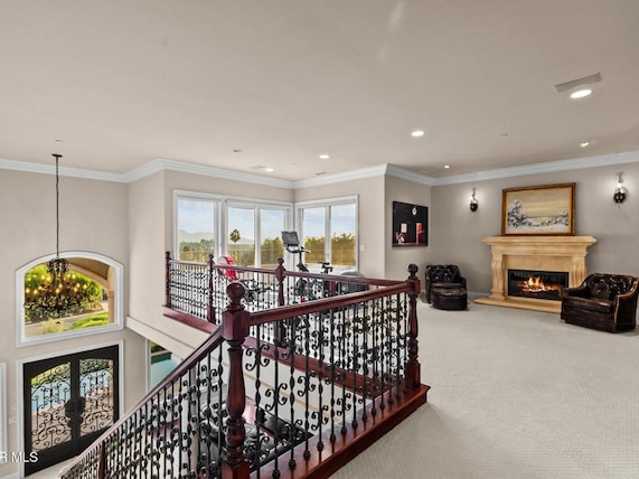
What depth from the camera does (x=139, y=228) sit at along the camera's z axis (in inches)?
271

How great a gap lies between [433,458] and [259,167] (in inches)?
225

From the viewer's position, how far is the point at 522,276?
6.93 meters

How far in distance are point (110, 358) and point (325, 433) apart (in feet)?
22.8

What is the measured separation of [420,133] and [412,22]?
2.52 m

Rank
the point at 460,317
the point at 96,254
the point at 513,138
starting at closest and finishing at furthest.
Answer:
1. the point at 513,138
2. the point at 460,317
3. the point at 96,254

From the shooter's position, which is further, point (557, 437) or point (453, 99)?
point (453, 99)

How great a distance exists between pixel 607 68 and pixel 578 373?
9.53 feet

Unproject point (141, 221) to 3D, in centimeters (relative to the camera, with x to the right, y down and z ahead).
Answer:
(-371, -39, 679)

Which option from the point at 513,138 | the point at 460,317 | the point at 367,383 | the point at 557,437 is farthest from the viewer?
the point at 460,317

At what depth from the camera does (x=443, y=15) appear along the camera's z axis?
6.97ft

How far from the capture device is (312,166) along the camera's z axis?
21.5ft

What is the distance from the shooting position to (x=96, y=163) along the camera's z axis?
20.3 feet

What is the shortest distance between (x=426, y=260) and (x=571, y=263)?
9.12 ft

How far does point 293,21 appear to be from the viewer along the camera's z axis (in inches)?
86.0

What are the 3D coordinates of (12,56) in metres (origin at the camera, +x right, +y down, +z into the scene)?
(-2.41, -1.44, 2.54)

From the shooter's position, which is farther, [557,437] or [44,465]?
[44,465]

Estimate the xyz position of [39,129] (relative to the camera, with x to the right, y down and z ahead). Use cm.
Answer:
(-364, -143, 422)

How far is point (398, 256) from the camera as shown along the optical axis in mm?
7057

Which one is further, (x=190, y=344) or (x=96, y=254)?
(x=96, y=254)

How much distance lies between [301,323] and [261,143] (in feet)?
9.11

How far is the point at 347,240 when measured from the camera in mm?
7399

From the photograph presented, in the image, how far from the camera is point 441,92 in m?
3.26
